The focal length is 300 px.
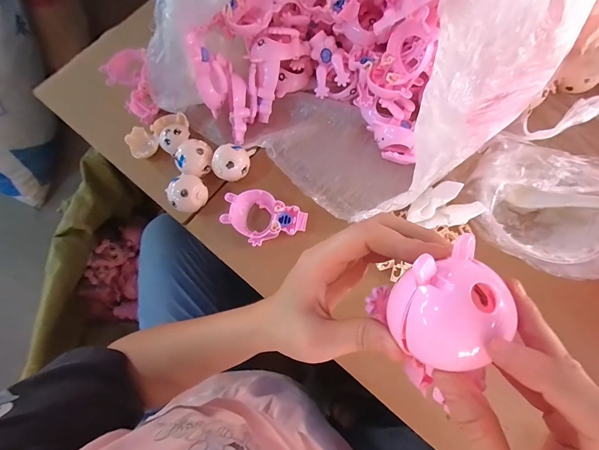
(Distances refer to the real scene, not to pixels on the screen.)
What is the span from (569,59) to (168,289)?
0.675 m

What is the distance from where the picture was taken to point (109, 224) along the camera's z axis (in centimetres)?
75.0

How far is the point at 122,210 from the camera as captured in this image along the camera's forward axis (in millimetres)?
742

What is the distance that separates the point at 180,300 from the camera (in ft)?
1.603

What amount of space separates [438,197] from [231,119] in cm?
29.5

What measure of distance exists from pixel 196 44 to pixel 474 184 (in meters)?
0.390

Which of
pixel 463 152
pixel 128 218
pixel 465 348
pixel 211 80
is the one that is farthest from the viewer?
pixel 128 218

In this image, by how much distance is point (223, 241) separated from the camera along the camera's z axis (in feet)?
1.367

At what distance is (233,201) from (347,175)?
6.26 inches

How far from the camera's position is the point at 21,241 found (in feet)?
3.317

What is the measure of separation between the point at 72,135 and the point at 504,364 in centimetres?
108.2

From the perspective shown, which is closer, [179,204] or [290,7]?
[179,204]

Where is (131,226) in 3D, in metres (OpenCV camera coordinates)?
(-0.451, 0.005, 0.815)

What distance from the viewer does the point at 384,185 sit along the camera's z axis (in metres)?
0.415

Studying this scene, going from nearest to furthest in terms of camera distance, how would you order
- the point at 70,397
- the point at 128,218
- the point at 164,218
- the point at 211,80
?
the point at 70,397, the point at 211,80, the point at 164,218, the point at 128,218

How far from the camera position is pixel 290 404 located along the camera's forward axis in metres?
0.390

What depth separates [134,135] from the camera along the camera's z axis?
0.433m

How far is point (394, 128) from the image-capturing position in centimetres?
40.0

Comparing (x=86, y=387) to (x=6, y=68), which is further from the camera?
(x=6, y=68)

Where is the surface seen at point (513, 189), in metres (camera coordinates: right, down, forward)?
(0.279, -0.046, 0.398)

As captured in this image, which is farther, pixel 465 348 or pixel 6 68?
pixel 6 68

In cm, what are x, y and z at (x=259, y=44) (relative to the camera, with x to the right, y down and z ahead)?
(-5.2, -23.5, 39.7)

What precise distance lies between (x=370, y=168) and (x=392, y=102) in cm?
9.0
